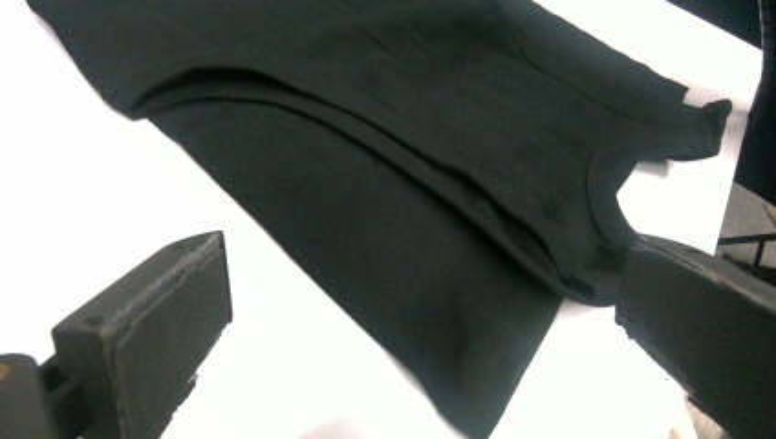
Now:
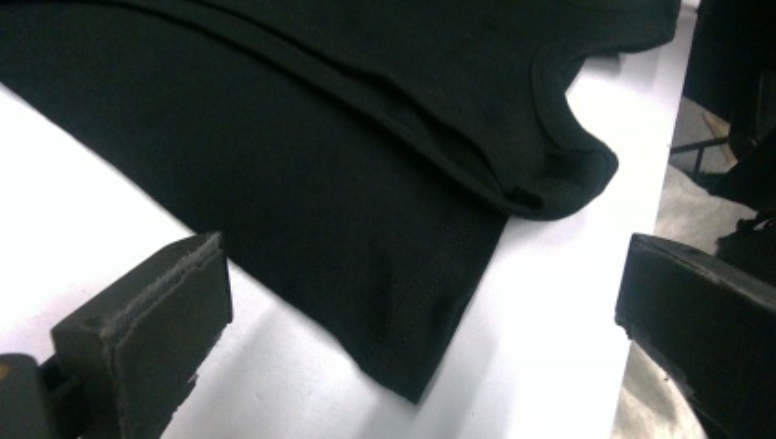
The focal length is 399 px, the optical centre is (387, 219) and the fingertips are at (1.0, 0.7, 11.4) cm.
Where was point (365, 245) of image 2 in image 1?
[446, 309]
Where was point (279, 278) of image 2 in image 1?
[379, 329]
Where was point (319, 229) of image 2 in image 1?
[410, 293]
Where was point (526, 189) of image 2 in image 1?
[580, 278]
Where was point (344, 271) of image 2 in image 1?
[429, 329]
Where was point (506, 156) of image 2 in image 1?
[563, 247]
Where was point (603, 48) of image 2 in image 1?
[652, 156]
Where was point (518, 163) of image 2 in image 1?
[574, 255]
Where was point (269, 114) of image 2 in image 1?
[375, 195]
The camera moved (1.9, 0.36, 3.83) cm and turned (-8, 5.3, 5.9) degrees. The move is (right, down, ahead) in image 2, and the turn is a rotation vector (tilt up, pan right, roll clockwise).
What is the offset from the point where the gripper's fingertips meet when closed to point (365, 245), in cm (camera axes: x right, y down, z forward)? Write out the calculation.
In image 1: (446, 309)
Lens distortion: small
Corrected for the turn = (446, 309) rotated by (8, -5.3, -5.9) degrees = (414, 247)
Shift in x = 414 − 365 = 49 px
Pixels from centre = 414 − 387 = 27 px
Depth = (focal length × move right − pixels from centre × move ahead) ÷ shift = (399 × 1.9 − 27 × 3.83) ÷ 49 = (758.1 − 103.41) ÷ 49 = 654.69 ÷ 49 = 13.4 cm
Right of the camera = (x − centre x) × depth ÷ focal length = (365 − 387) × 13.4 ÷ 399 = -0.7 cm
Down from the camera = (y − centre y) × depth ÷ focal length = (245 − 219) × 13.4 ÷ 399 = 0.9 cm
Offset = (right, down, depth) − fingertips = (-0.7, 0.9, 13.4) − (1.0, 0.7, 11.4) = (-1.7, 0.2, 2.0) cm
Would the fingertips close on that exact spot? no
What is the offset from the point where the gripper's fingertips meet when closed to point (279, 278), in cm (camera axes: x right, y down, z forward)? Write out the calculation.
In image 1: (379, 329)
Lens distortion: small
Corrected for the turn = (379, 329) rotated by (8, -5.3, -5.9) degrees = (351, 273)
Shift in x = 351 − 279 = 72 px
Pixels from centre = 351 − 387 = -36 px
Depth = (focal length × move right − pixels from centre × move ahead) ÷ shift = (399 × 1.9 − (-36) × 3.83) ÷ 72 = (758.1 − (-137.88)) ÷ 72 = 895.98 ÷ 72 = 12.4 cm
Right of the camera = (x − centre x) × depth ÷ focal length = (279 − 387) × 12.4 ÷ 399 = -3.4 cm
Down from the camera = (y − centre y) × depth ÷ focal length = (278 − 219) × 12.4 ÷ 399 = 1.8 cm
Offset = (right, down, depth) − fingertips = (-3.4, 1.8, 12.4) − (1.0, 0.7, 11.4) = (-4.4, 1.1, 1.0) cm
Would the fingertips close on that exact spot? maybe
